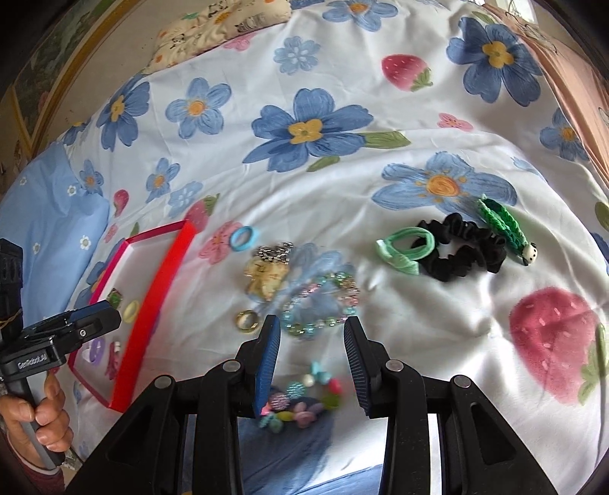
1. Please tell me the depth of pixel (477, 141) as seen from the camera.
about 28.0 centimeters
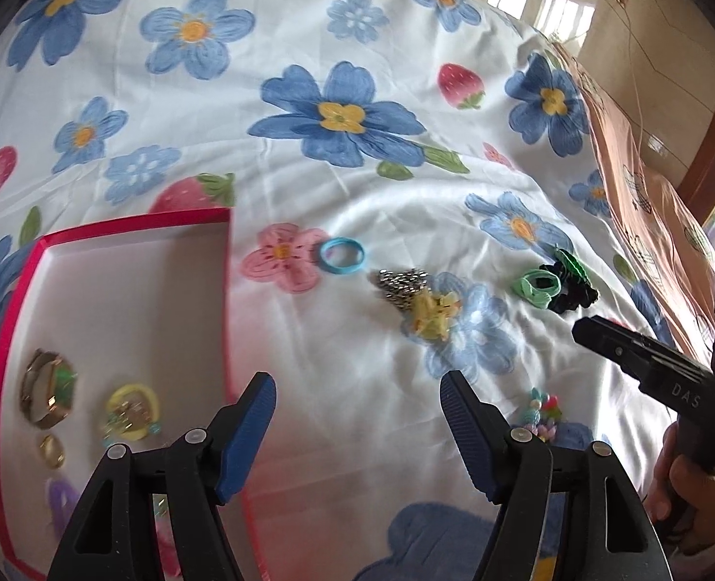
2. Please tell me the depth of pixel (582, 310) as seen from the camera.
about 28.3 centimeters
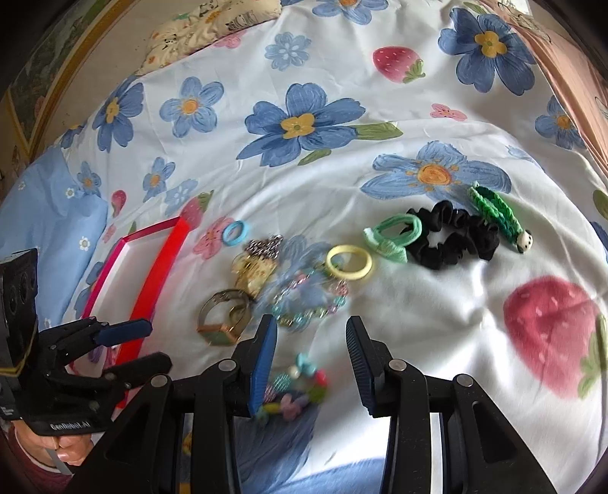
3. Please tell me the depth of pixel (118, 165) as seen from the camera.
about 50.3 centimeters
